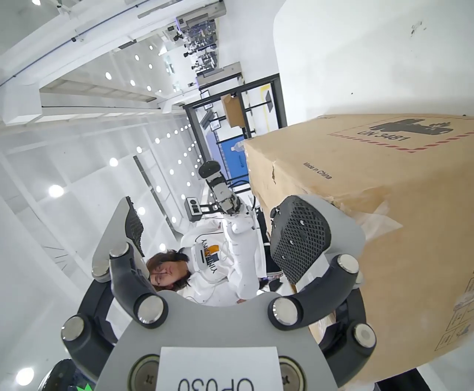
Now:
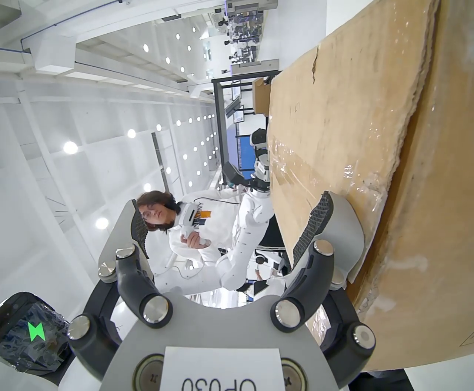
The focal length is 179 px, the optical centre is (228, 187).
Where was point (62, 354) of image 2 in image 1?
out of view
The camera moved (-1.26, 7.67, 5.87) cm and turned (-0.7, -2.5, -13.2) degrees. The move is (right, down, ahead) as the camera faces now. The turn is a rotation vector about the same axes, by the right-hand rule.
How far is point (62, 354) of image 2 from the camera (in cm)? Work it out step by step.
Match in image 1: out of view, so can't triangulate
Depth: about 39.0 cm
